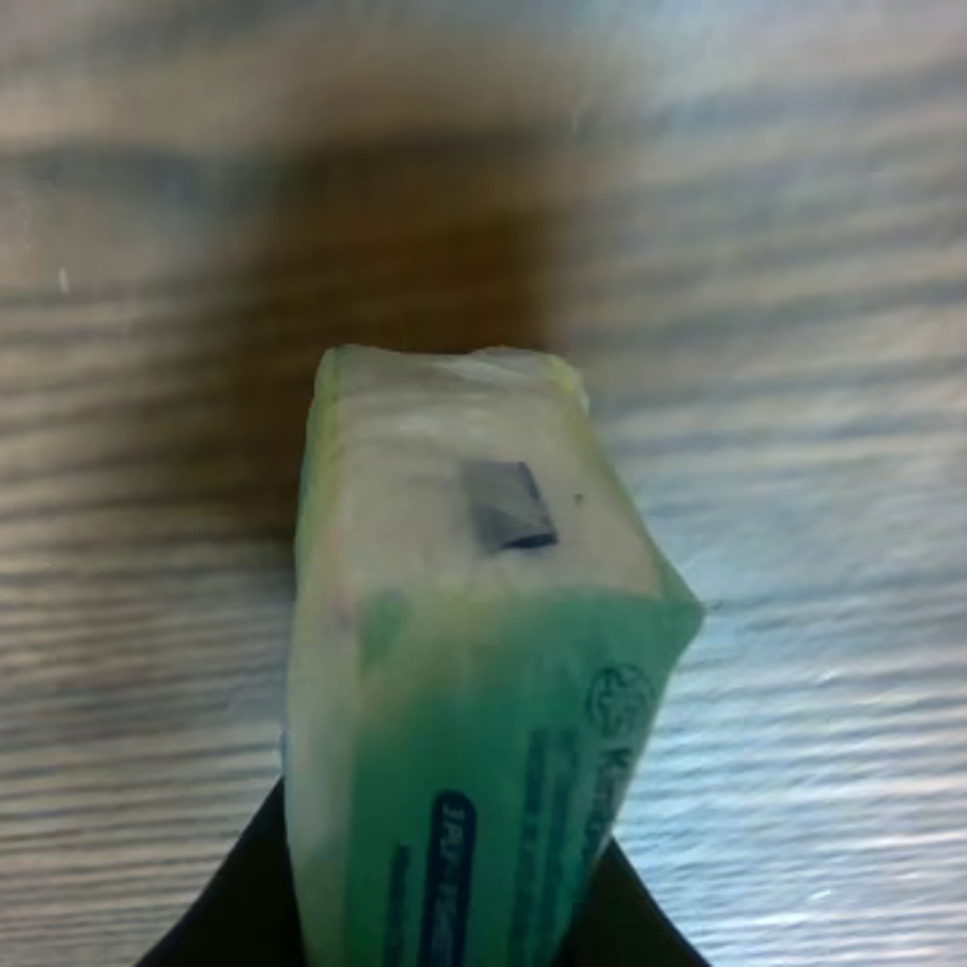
Shift needed to aim at the green-and-white packet near [468, 646], excluding any forward motion? Reply in plain English. Answer: To face the green-and-white packet near [468, 646] head-on, the hand should translate 5 mm to the right and 37 mm up.
